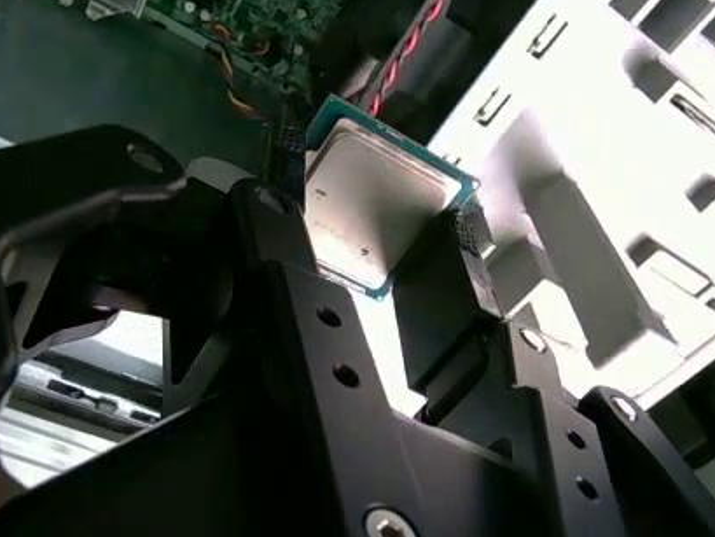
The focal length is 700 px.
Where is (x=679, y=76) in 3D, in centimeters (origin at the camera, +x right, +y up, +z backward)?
(16.4, 9.7, -37.2)

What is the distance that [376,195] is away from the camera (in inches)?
6.02

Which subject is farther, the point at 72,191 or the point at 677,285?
the point at 677,285

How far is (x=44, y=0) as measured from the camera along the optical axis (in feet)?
0.948

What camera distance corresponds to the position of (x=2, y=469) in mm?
66

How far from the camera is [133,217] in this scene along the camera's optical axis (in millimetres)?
102

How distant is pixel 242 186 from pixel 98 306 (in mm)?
30

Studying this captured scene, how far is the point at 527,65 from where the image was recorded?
191mm

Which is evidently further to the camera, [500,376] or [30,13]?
[30,13]

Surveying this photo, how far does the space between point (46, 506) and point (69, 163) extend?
54mm

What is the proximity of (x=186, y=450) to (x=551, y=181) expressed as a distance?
0.368 metres

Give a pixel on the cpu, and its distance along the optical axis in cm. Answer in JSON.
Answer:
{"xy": [373, 203], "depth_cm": 15.5}

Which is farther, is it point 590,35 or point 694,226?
point 694,226

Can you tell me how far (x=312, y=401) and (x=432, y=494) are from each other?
0.021 meters

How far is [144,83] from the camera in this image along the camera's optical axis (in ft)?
0.939

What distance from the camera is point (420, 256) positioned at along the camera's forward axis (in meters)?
0.160

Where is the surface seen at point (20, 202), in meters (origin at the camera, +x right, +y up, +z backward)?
(-0.042, 0.008, -0.085)

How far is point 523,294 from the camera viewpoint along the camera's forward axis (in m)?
0.412
